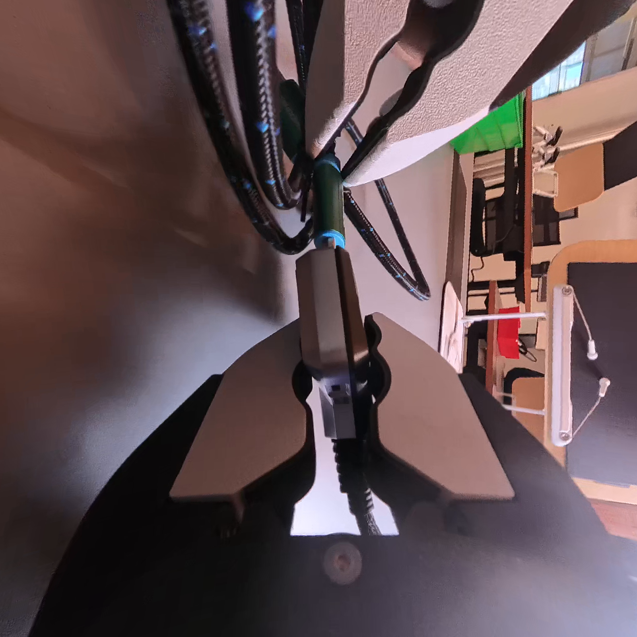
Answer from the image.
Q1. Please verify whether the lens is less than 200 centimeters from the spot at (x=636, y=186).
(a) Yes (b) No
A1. b

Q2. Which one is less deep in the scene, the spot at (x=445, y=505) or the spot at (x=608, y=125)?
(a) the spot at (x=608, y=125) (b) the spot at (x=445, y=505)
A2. b

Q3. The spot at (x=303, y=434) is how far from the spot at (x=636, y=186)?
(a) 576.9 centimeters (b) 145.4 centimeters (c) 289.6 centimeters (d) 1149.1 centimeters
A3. a

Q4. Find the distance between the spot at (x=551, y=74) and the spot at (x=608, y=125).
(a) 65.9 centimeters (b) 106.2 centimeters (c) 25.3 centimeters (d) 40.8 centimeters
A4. b

